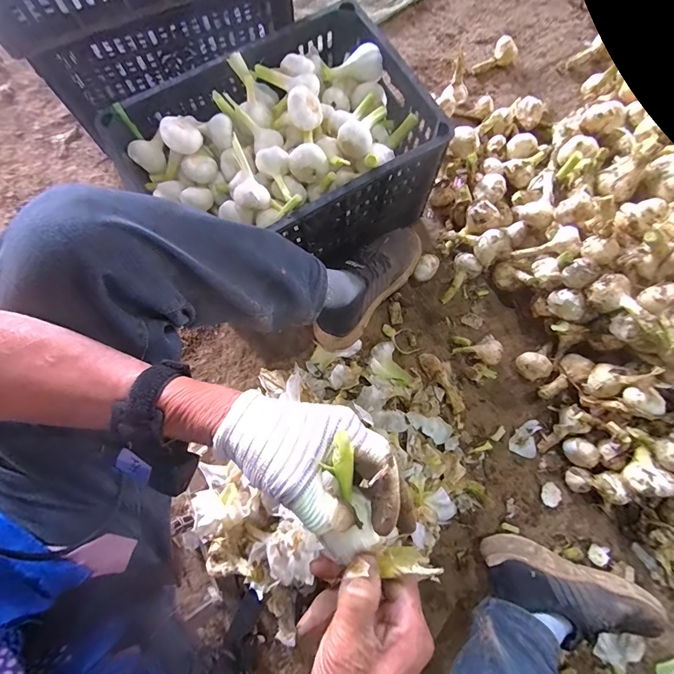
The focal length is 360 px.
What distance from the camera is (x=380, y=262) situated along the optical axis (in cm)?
62.1

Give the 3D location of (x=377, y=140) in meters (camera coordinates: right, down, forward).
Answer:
(0.061, -0.296, 0.545)

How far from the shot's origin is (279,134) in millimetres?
544

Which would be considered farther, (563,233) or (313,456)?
(563,233)

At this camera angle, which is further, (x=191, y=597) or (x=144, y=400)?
(x=191, y=597)

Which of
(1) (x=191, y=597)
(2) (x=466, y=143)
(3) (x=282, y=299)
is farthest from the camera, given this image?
(2) (x=466, y=143)

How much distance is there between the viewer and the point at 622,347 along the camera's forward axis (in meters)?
0.588

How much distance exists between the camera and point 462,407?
2.067ft

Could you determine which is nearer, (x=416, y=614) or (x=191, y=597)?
(x=416, y=614)

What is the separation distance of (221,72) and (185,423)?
559 mm

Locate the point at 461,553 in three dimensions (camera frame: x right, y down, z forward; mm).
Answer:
(211, 366, 611)

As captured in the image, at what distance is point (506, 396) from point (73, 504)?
2.098 ft

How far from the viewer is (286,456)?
0.785ft

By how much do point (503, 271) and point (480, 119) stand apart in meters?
0.351

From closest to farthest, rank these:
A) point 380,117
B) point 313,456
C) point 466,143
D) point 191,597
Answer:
point 313,456
point 380,117
point 191,597
point 466,143

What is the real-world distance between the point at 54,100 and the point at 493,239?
3.071ft

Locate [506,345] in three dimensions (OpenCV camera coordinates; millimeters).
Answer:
(314, 17, 671)

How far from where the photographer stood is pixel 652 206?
1.752ft

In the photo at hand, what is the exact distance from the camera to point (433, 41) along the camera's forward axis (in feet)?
2.726

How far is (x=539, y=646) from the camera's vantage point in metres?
0.481

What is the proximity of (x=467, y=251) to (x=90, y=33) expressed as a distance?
0.670 metres

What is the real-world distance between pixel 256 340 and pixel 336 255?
0.715 ft

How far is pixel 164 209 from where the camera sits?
13.02 inches
